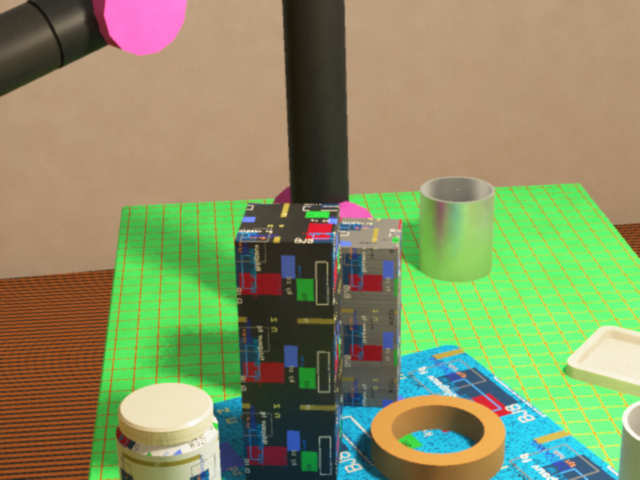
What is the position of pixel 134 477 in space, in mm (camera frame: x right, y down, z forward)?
(-133, 170, 935)

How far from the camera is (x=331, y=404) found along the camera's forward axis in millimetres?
1008

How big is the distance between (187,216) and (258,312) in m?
0.606

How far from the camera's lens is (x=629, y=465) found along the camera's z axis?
923 millimetres

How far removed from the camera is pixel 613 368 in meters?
1.199

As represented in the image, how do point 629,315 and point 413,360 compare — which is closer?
point 413,360

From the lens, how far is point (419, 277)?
1398 mm

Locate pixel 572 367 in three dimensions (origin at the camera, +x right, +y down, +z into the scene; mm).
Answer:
(229, 116, 1185)

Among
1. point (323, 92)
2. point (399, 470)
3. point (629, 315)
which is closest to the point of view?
point (399, 470)

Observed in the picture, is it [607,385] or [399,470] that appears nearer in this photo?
[399,470]

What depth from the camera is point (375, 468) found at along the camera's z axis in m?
1.056

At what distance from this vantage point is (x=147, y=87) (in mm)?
3280

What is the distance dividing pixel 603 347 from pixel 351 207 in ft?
0.896

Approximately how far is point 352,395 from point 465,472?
0.155 m

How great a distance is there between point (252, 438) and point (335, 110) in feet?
1.110

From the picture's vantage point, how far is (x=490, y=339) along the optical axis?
1263mm

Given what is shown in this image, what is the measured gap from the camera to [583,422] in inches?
44.05
